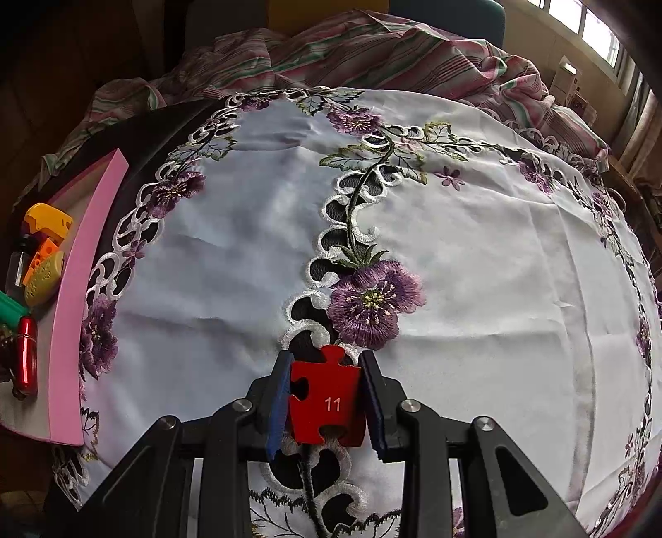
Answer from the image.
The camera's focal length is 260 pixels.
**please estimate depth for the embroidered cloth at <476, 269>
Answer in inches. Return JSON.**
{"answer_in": 6.1}

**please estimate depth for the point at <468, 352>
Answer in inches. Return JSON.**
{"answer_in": 5.1}

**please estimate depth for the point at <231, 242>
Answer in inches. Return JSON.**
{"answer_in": 6.3}

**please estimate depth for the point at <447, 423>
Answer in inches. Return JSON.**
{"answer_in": 2.9}

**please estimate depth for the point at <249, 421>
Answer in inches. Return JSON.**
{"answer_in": 2.9}

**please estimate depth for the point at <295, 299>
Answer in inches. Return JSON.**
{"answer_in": 5.6}

